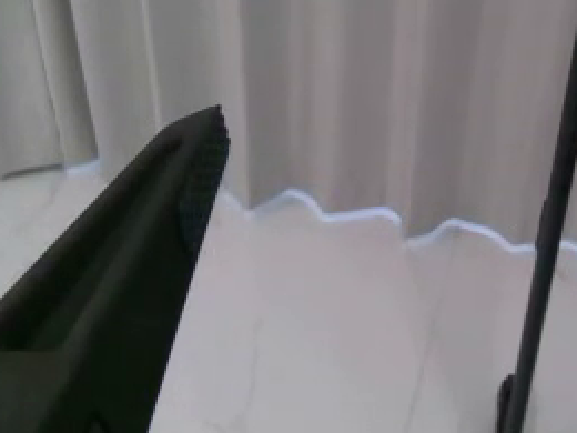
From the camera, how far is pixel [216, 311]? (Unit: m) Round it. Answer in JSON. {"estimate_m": 1.40}
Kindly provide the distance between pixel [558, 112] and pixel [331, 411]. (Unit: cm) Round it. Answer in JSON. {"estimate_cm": 69}
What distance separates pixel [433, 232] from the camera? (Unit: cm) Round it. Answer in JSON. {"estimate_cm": 155}
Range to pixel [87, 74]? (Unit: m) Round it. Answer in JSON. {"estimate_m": 1.59}
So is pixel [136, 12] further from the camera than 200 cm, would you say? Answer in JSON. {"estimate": false}
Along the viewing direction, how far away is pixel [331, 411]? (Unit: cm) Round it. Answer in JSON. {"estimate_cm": 121}
